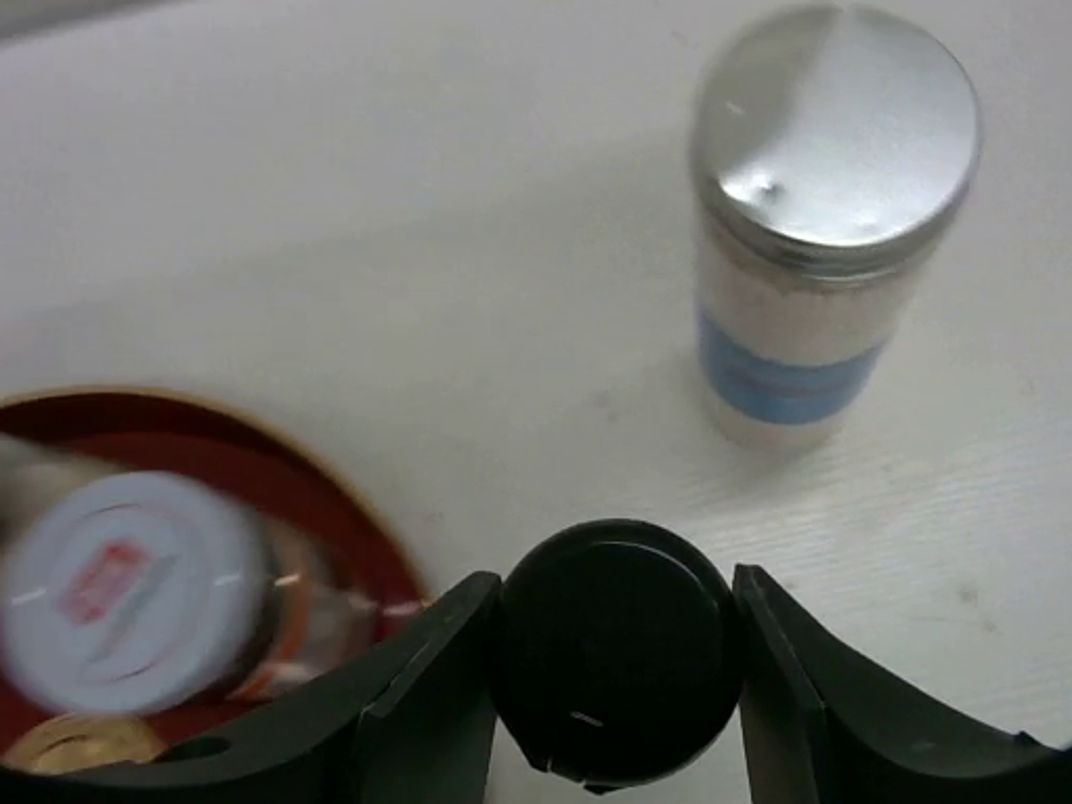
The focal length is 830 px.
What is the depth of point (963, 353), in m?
0.303
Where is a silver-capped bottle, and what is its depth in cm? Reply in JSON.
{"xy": [835, 122], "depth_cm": 16.0}
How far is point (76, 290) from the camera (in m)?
0.330
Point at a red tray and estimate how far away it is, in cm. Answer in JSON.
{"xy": [154, 431], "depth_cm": 29.9}
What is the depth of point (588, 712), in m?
0.123
